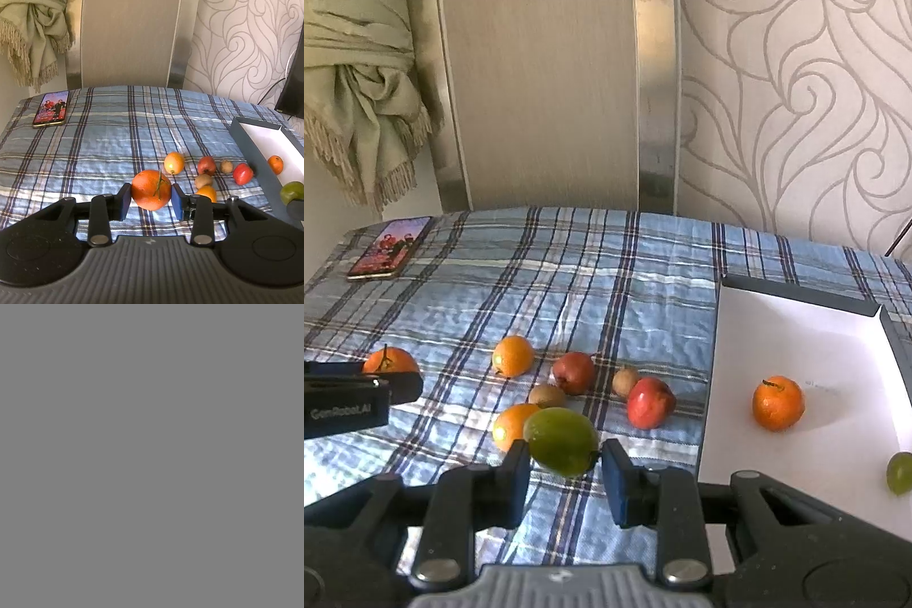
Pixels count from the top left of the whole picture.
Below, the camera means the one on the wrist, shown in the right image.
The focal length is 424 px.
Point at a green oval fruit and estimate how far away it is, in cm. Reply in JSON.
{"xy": [561, 441], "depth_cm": 14.4}
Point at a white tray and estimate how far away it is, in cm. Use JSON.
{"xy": [783, 320], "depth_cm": 35.6}
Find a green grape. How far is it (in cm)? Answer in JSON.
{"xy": [903, 473], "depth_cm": 20.3}
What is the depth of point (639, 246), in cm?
48.0
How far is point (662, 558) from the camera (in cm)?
6.0
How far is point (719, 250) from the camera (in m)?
0.467
